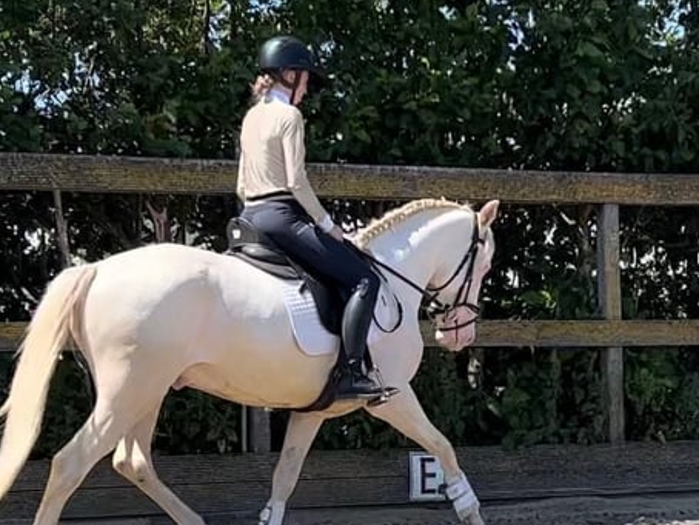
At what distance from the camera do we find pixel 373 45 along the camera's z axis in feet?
23.5

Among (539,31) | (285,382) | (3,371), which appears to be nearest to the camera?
(285,382)

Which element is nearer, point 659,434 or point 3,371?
point 3,371

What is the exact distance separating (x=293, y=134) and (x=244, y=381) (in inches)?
44.3

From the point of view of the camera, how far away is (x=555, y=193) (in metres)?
7.15

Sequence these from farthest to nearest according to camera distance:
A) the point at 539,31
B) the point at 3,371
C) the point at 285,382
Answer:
the point at 539,31 → the point at 3,371 → the point at 285,382

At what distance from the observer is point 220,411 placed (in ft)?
21.4

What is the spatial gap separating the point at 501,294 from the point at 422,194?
112 cm

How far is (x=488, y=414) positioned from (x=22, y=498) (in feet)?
10.2

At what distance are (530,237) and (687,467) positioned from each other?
1.90 m

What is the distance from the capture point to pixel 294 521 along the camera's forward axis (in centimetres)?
632

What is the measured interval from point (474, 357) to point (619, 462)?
1187 millimetres

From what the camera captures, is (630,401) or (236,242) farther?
(630,401)

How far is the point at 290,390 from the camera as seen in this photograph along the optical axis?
4.97 metres

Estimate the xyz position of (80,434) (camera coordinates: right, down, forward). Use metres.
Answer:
(-1.13, 0.72, 4.51)

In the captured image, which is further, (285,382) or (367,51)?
(367,51)

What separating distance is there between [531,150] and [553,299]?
3.62 feet

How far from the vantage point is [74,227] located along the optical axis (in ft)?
21.7

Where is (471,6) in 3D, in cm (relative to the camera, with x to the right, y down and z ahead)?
(80, -166, 719)

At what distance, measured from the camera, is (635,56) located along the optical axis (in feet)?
25.2

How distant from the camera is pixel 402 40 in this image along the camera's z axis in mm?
7234

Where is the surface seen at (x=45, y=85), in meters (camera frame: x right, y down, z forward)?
(-1.82, -1.06, 6.50)

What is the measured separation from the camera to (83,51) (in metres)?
6.56
